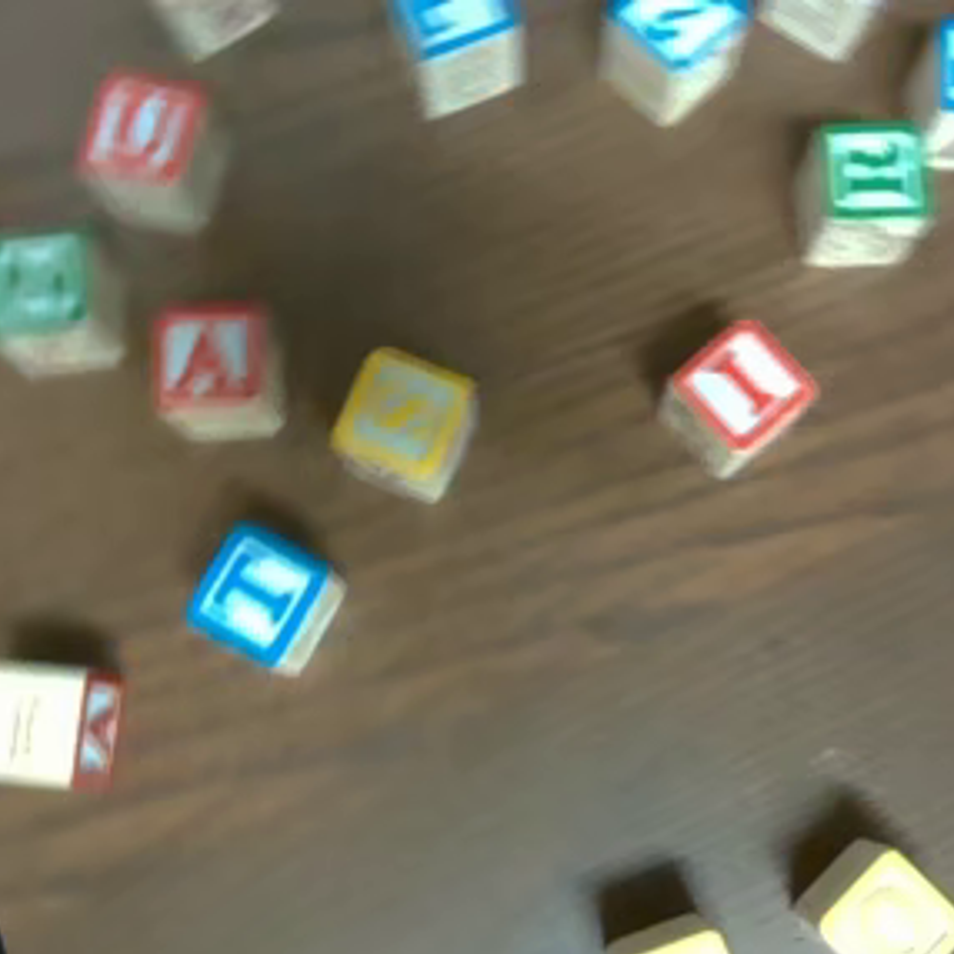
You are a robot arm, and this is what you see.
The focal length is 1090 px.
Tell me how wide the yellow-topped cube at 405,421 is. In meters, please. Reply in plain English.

Close to 0.035 meters.

